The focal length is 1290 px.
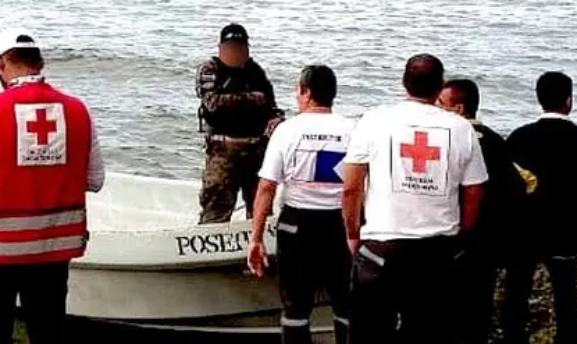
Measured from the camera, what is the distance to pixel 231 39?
8.67 m

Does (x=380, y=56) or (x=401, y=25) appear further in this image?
(x=401, y=25)

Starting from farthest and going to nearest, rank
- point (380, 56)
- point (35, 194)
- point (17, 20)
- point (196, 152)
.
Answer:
point (17, 20) → point (380, 56) → point (196, 152) → point (35, 194)

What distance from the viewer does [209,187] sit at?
9386 millimetres

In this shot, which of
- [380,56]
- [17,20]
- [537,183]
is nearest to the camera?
[537,183]

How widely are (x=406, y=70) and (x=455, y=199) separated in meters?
0.71

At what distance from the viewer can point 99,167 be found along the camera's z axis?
6.46 meters

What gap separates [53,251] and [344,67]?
2128 centimetres

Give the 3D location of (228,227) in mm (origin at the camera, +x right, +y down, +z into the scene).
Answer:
(-429, 398, 9270)

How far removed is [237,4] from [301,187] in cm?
3212

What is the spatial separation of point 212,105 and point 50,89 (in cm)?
292

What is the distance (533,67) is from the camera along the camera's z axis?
28.4 metres

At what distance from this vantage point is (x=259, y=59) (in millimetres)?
27791

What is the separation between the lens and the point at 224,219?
963 centimetres

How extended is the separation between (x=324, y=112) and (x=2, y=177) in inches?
86.1

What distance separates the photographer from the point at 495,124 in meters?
21.7

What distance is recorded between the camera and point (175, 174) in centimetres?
1791

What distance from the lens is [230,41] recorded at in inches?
341

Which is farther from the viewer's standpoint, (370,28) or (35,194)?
(370,28)

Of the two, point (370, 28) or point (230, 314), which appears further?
point (370, 28)

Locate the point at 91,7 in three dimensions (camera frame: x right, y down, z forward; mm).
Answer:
(-5740, -4777, 37278)

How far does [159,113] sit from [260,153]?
12748 millimetres

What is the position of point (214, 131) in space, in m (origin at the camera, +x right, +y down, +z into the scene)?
(-0.52, -0.29, 9.13)
